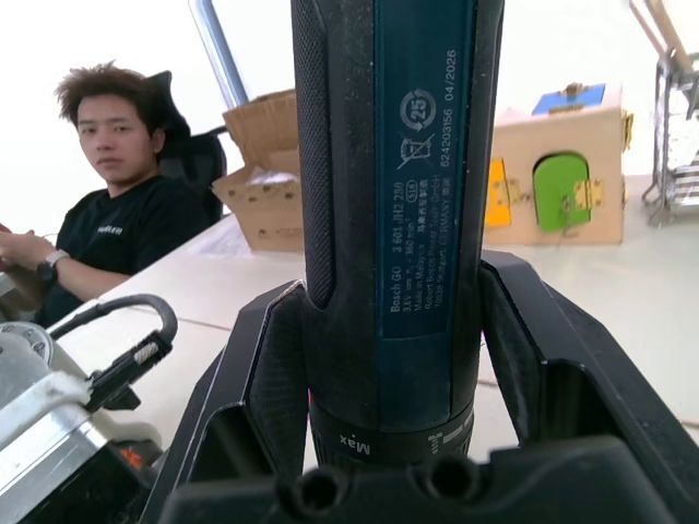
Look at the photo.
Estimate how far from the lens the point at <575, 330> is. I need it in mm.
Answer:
Roughly 65 mm from the viewpoint.
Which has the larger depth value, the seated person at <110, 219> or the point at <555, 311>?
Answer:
The seated person at <110, 219> is more distant.
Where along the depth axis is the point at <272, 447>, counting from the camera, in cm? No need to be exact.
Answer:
The camera is 7 cm from the point at <272, 447>.
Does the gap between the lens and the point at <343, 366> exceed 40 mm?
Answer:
Yes.
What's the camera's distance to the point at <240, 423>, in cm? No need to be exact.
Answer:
I'd estimate 6 cm.
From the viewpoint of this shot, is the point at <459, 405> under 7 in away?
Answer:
Yes.
